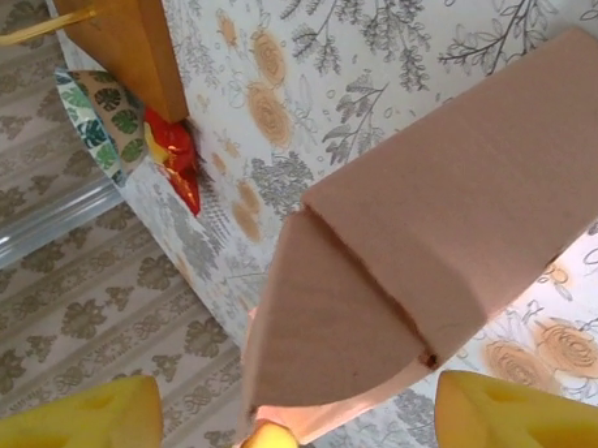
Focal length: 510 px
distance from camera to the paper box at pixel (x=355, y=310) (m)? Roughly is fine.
0.10 metres
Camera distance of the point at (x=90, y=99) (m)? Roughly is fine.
0.42 metres
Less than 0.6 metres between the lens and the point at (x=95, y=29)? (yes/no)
Yes
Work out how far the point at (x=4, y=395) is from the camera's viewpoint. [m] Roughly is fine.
0.74 metres
